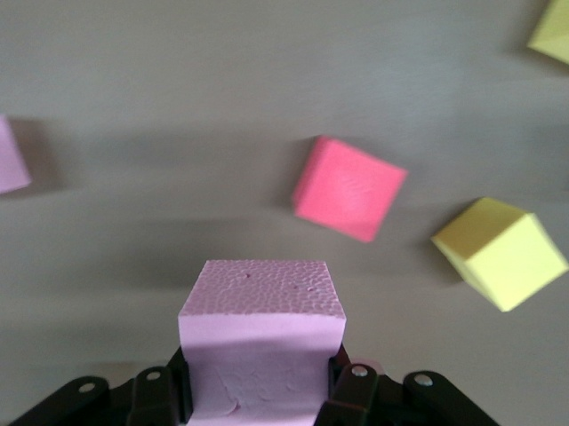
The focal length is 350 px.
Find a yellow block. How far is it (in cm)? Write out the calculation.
Location: (501, 253)
Opposite edges: (468, 208), (534, 293)
Apparent size = √((534 - 468)² + (293 - 208)²) = 108 px
Real size ≈ 8.8 cm
Depth = focal length · real size / apparent size = 350 · 8.8 / 108 = 28.5 cm
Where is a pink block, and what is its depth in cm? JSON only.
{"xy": [262, 328], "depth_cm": 12.0}
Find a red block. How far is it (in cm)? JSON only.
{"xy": [348, 188], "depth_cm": 25.4}
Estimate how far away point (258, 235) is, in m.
0.323
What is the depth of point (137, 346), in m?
0.350
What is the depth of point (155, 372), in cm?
11.4
